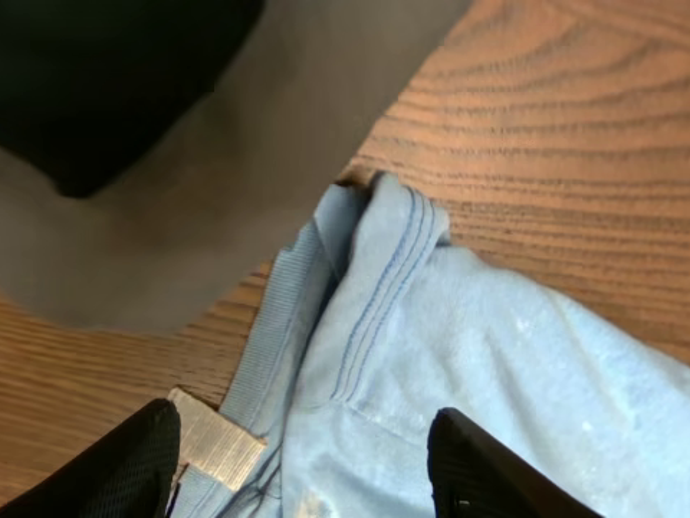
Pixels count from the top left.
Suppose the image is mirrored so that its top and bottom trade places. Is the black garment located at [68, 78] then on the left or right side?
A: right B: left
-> B
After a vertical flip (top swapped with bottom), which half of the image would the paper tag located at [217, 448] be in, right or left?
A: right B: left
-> B
